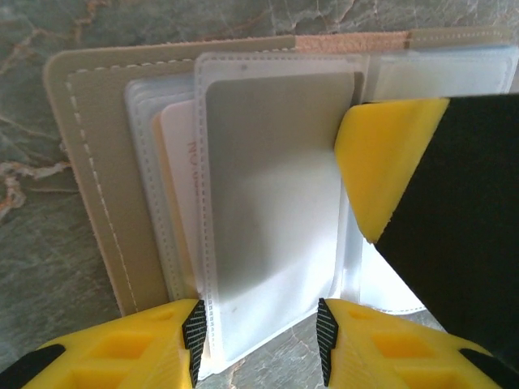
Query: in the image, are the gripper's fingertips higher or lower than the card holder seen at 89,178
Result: Lower.
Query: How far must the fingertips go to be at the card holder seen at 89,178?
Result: Roughly 0.059 metres.
